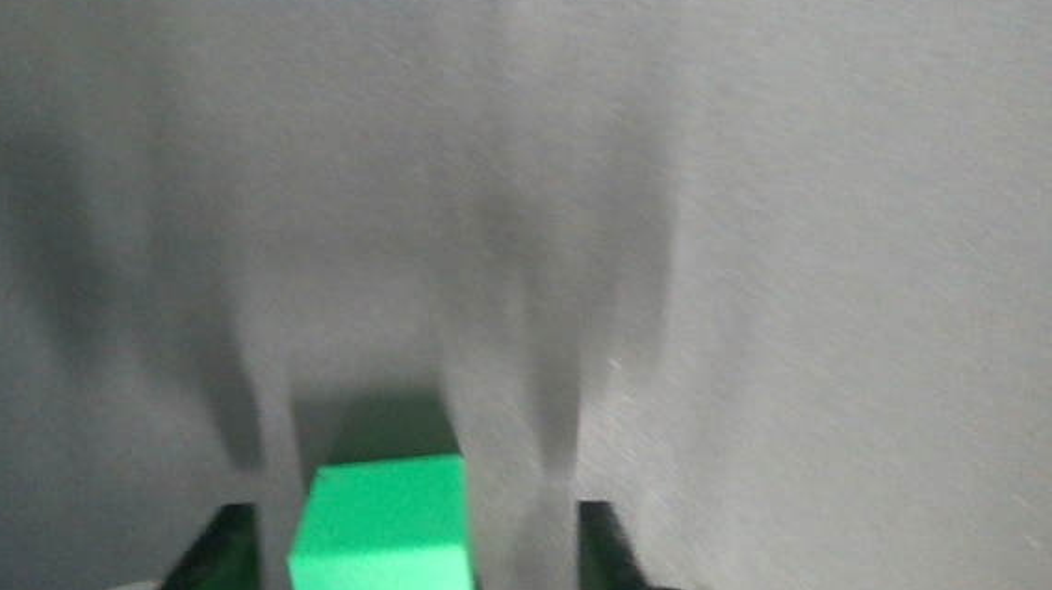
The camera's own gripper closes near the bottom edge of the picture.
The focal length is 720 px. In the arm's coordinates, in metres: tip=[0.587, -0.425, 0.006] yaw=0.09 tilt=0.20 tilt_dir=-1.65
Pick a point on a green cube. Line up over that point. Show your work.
Green cube: pixel (388, 574)
Spot straight below the gripper: (418, 563)
Gap right in the picture ≈ -0.002 m
Gap up in the picture ≈ 0.021 m
Picture right, in the arm's axes = (cos(yaw), sin(yaw)) = (cos(0.09), sin(0.09)) = (0.996, 0.090)
Picture up, in the arm's axes = (-sin(yaw), cos(yaw)) = (-0.090, 0.996)
Move = gap right × picture right + gap up × picture up = -0.002 × (0.996, 0.090) + 0.021 × (-0.090, 0.996) = (-0.004, 0.021) m
New position = tip + move = (0.587, -0.425) + (-0.004, 0.021) = (0.583, -0.404) m
Distance to move = √((-0.004)² + 0.021²) = 0.021 m
Lined up before moving (within 0.02 m)? 0.021 ≥ 0.02, so no
